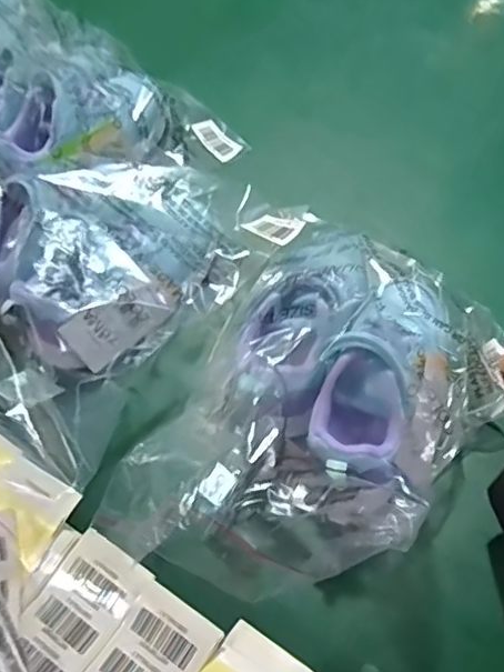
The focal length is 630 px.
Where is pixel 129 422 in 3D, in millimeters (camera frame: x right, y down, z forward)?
(-84, 64, 452)

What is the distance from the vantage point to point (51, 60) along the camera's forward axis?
0.604 metres

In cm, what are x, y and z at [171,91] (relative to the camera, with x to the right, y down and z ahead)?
(-6.9, -21.8, 63.7)

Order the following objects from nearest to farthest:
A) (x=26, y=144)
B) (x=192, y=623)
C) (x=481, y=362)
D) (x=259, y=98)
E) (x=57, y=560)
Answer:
(x=192, y=623)
(x=57, y=560)
(x=481, y=362)
(x=26, y=144)
(x=259, y=98)

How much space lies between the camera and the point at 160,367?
1.556ft

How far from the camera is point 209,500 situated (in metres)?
0.369

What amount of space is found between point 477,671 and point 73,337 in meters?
0.341

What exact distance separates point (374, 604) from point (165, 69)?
1.784ft

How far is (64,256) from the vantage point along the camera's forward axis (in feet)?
1.451

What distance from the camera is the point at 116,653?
328 millimetres

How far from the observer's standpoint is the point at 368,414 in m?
0.404

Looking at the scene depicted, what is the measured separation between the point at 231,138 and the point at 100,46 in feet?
0.498

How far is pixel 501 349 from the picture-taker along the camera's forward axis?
0.448 metres

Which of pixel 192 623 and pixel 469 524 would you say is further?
pixel 469 524

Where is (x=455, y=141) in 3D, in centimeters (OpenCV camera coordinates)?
(18.5, -16.9, 58.2)

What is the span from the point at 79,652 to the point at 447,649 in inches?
8.13

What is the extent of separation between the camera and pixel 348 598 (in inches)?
14.17

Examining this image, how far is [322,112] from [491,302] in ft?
0.786

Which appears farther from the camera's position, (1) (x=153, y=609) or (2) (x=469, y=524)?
(2) (x=469, y=524)

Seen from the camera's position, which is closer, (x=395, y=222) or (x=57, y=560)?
(x=57, y=560)

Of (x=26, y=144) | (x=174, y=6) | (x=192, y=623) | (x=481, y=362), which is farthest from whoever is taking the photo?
(x=174, y=6)

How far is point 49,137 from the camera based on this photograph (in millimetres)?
558

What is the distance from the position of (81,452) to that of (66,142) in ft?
0.929
